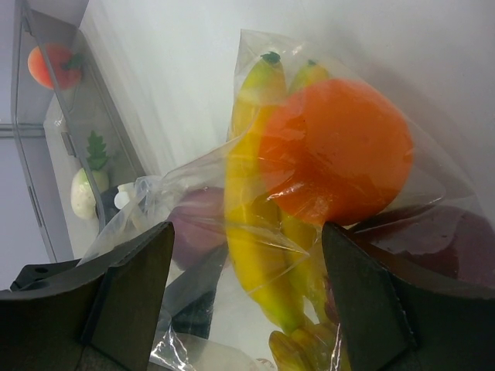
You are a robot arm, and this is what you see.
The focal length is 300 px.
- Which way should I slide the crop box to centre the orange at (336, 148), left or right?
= right
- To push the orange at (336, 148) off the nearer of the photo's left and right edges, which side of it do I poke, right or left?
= left
